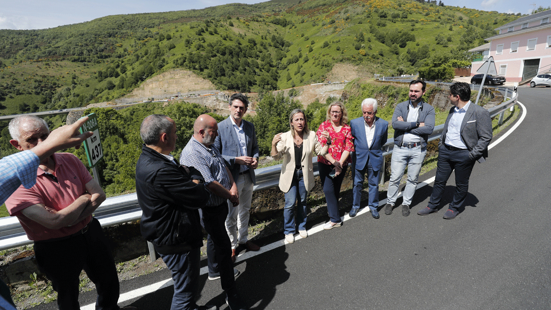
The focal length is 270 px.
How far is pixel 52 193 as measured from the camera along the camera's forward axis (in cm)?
206

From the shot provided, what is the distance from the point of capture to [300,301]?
2.68 m

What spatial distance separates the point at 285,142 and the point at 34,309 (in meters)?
3.22

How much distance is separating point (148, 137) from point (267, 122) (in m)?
44.1

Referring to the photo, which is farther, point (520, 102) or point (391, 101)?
point (391, 101)

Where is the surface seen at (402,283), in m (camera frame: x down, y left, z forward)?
(1.37, -1.36, 2.84)

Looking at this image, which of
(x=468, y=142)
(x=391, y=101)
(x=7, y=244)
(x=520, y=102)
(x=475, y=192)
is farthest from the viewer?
(x=391, y=101)

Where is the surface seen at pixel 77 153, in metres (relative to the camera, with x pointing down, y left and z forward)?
(-0.18, 26.07, 34.94)

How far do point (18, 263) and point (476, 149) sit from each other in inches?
231

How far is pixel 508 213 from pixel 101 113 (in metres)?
58.6

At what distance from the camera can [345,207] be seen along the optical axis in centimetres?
469

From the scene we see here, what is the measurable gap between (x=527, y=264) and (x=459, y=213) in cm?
129

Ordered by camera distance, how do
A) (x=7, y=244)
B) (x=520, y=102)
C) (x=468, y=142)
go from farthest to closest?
(x=520, y=102) → (x=468, y=142) → (x=7, y=244)

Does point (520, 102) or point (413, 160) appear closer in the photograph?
point (413, 160)

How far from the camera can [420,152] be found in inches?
170

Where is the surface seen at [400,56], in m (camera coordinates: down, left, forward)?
(-26.65, -33.78, 71.69)

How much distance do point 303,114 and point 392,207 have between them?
241 centimetres

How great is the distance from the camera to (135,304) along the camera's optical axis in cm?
273

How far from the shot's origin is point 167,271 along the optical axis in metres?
3.19

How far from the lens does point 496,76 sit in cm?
2633

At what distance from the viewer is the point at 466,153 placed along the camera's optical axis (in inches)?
159

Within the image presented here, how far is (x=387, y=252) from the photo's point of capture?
11.1ft
